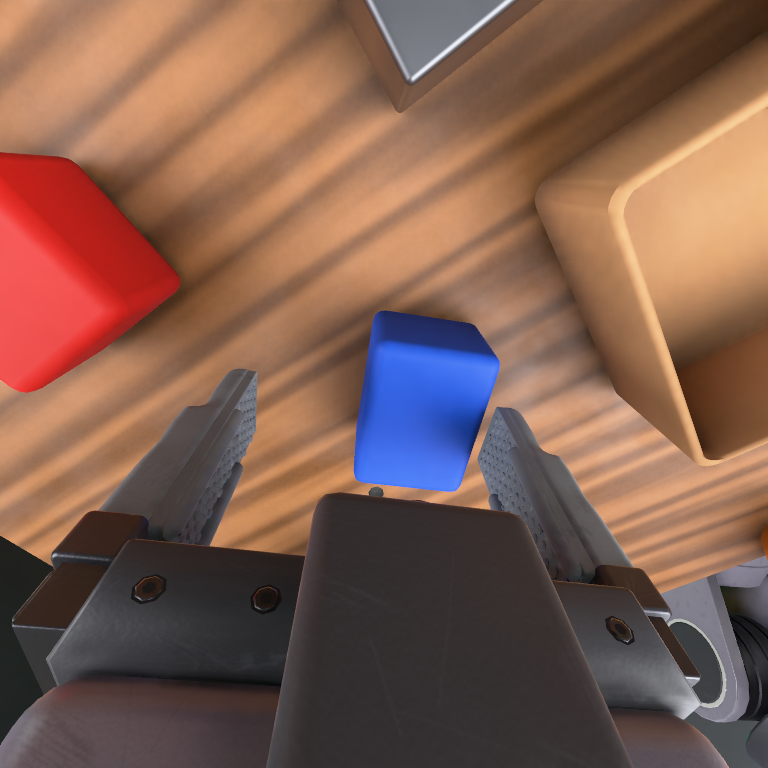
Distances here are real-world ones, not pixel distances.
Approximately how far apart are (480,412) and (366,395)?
0.153 ft

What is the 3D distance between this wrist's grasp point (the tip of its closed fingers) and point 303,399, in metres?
0.059

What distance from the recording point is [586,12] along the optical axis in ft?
0.433

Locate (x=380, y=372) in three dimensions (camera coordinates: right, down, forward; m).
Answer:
(-0.001, -0.004, 0.145)

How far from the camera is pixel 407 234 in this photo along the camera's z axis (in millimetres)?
164

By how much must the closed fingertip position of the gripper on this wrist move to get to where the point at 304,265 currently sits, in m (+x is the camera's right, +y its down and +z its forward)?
(-0.031, -0.066, 0.012)

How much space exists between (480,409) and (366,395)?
4.6 cm

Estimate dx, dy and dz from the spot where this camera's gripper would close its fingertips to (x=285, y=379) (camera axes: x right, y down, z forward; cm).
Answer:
(-4.7, -1.6, 3.8)

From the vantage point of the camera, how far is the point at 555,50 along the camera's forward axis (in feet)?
0.448

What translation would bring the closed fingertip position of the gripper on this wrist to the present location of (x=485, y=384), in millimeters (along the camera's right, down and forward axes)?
(43, -14, -9)

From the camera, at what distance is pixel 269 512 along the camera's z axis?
0.239m

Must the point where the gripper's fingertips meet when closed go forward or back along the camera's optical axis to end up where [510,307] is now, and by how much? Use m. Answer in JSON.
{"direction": "forward", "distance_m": 0.023}

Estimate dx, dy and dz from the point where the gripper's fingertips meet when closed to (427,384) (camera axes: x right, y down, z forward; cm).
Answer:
(2.0, -1.4, -1.0)

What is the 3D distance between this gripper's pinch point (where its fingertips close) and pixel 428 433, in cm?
2.3

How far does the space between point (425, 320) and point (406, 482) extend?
2.87 inches

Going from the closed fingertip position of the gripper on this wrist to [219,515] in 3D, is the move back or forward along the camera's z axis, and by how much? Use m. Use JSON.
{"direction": "back", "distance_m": 0.044}

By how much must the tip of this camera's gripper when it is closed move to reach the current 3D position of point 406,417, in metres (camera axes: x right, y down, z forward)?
(0.013, 0.000, -0.003)

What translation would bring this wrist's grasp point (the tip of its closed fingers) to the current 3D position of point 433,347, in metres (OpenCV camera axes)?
(0.022, -0.028, -0.013)

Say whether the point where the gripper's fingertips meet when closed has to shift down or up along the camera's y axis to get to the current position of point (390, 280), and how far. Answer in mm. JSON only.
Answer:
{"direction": "up", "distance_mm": 61}

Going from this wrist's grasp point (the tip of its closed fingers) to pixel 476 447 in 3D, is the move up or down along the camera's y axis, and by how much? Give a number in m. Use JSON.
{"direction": "down", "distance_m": 0.022}
